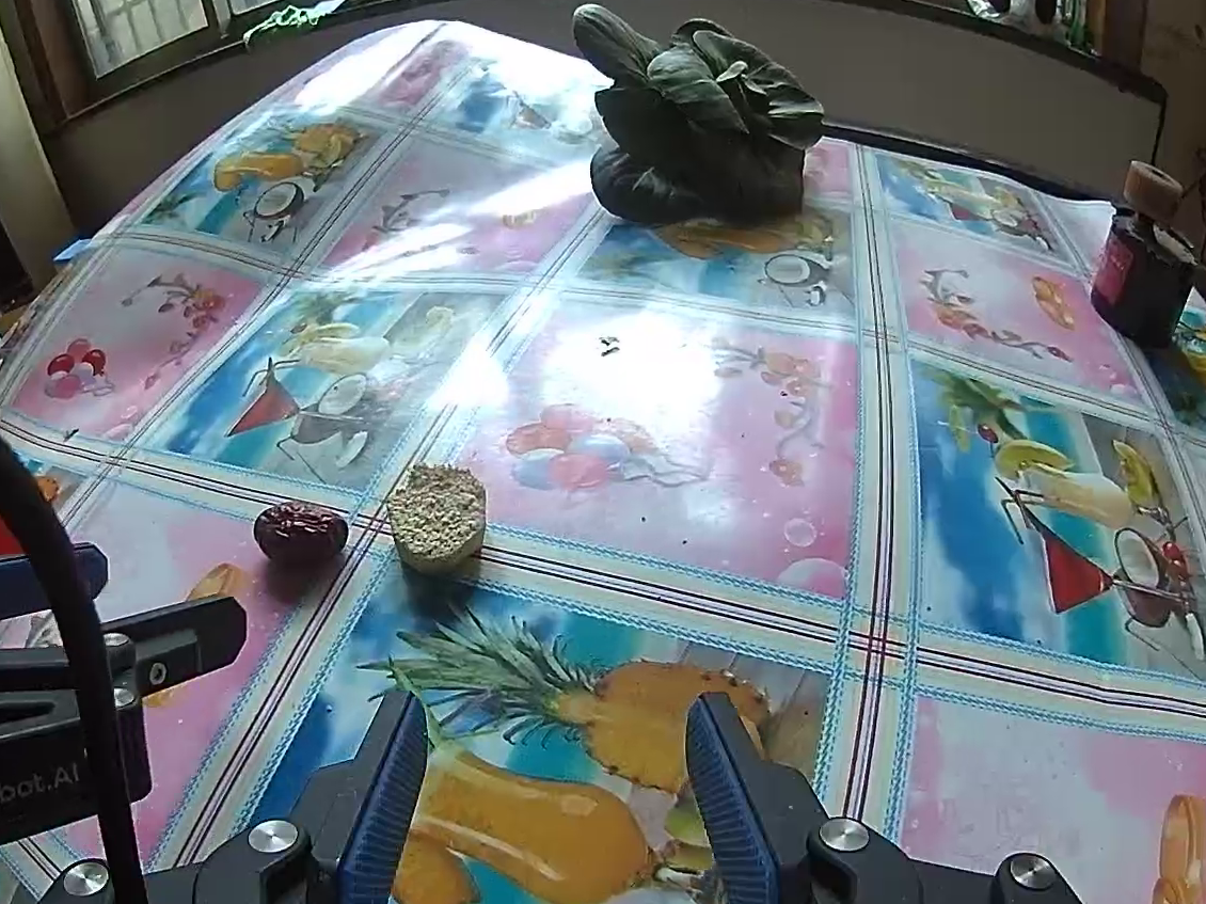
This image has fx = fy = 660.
- If the dark leafy plant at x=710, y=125 were put where the brown round fruit at x=295, y=534 is and the brown round fruit at x=295, y=534 where the dark leafy plant is, would the brown round fruit at x=295, y=534 be moving toward the camera?
- no
- To make space for a caption beside the dark leafy plant, away from the brown round fruit at x=295, y=534, should the image be padded on the right or left edge?
- right
- If a person looks straight into the lens, is the brown round fruit at x=295, y=534 on their right side relative to the dark leafy plant?
- yes
- If a ripple spread out evenly in all directions from the camera, which object would it pass first, the brown round fruit at x=295, y=534 or the dark leafy plant?
- the brown round fruit
